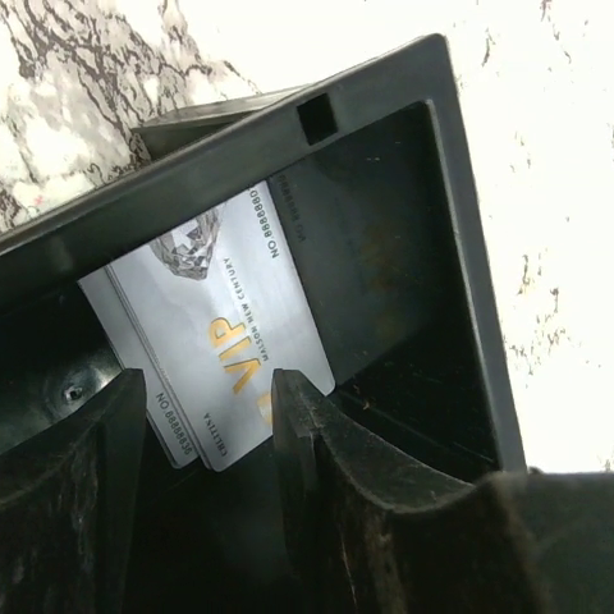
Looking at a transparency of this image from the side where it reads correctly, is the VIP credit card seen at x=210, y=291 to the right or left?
left

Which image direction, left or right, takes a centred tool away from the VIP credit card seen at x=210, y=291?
right

